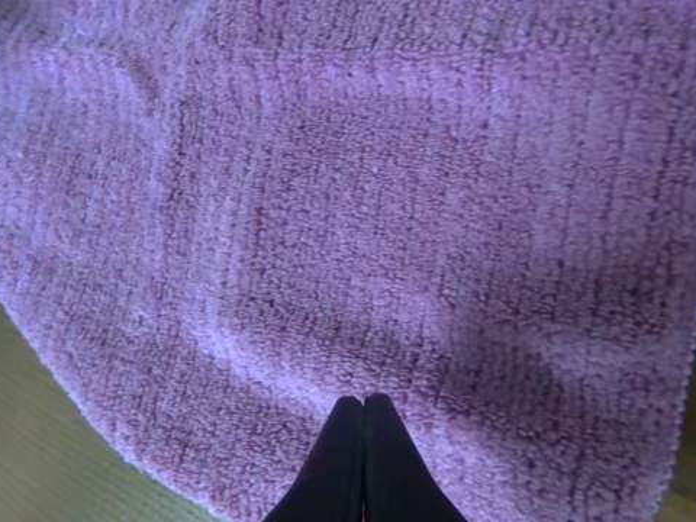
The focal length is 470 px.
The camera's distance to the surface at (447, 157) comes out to 12 centimeters.
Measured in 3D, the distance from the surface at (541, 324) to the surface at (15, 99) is 22 centimeters.
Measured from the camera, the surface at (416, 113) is 12 centimeters away.
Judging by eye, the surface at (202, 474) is 14 centimeters from the camera.
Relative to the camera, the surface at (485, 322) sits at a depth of 11 centimeters.
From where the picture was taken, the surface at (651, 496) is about 9 centimeters away.
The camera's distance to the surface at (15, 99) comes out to 20 centimeters.
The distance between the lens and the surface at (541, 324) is 10 centimeters.
